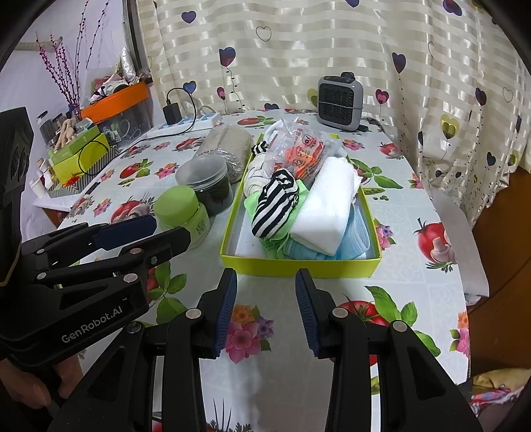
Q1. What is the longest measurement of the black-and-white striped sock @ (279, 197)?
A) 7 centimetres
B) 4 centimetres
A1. A)

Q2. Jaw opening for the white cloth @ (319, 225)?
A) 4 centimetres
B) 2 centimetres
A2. A)

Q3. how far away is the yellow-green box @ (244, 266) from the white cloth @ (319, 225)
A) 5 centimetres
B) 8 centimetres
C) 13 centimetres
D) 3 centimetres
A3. B)

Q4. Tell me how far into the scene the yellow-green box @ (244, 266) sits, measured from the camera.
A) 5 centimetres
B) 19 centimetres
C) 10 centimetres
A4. B)

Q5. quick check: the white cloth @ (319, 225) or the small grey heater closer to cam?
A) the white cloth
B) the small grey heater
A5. A)

